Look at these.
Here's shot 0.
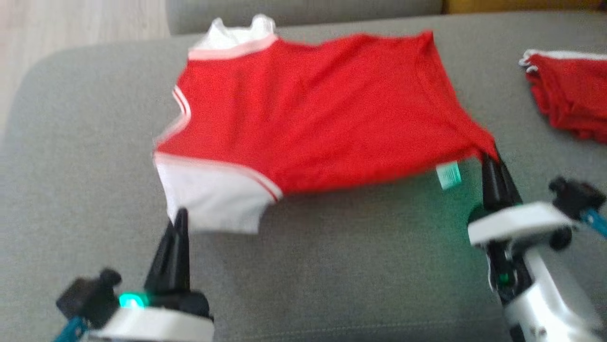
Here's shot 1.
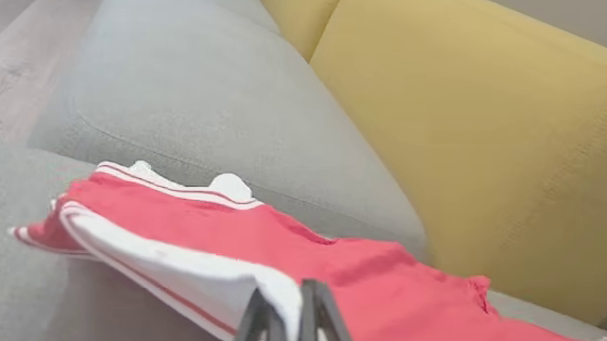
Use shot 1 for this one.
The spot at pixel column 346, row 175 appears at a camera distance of 0.79 metres.
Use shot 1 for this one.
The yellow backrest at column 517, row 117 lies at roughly 0.81 metres from the camera.
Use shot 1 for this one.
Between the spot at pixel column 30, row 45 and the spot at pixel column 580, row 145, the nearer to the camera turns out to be the spot at pixel column 580, row 145.
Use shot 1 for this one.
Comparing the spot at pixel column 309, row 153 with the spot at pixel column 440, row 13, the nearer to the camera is the spot at pixel column 309, row 153.
